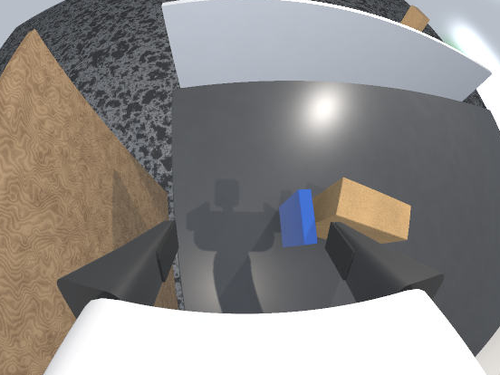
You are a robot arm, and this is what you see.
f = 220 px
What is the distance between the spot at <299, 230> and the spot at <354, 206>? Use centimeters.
~8 centimeters
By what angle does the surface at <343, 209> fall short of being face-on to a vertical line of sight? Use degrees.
~0 degrees
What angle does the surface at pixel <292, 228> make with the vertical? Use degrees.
~0 degrees
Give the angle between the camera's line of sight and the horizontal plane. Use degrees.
~73 degrees
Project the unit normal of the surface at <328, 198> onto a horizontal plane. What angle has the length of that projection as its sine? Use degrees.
~90 degrees
